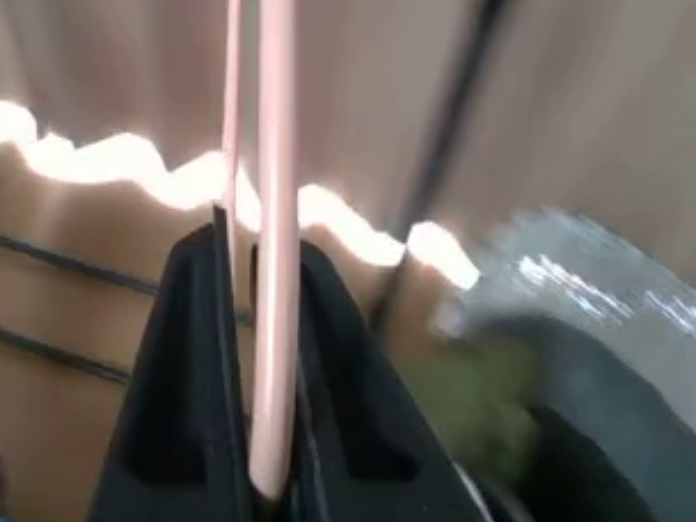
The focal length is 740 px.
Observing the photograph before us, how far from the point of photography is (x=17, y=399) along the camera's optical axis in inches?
41.86

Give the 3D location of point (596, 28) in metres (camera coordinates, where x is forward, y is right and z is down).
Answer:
(0.934, 0.274, -0.263)

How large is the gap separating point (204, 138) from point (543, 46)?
508 millimetres

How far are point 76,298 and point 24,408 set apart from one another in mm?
193

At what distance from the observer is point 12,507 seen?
993mm

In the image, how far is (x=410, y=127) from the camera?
1.12 metres

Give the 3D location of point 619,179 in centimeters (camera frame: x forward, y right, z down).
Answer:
(113.7, 36.4, -11.1)

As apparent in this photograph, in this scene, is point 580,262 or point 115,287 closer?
point 580,262

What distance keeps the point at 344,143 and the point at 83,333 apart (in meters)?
0.50

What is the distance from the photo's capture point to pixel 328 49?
1.01 metres

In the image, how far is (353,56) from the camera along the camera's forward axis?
1022 mm

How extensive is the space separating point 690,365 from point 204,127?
728mm

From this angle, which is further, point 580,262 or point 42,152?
point 42,152

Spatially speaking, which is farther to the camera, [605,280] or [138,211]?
[138,211]

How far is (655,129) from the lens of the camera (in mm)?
1058

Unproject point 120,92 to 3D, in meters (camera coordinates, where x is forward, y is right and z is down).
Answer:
(1.131, -0.353, -0.263)

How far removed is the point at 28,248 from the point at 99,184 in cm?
16.5

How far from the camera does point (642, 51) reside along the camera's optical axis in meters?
0.95

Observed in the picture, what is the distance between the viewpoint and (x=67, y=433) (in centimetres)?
105.2

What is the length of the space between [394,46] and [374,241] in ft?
1.14

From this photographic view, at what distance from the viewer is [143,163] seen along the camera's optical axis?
125.5 cm
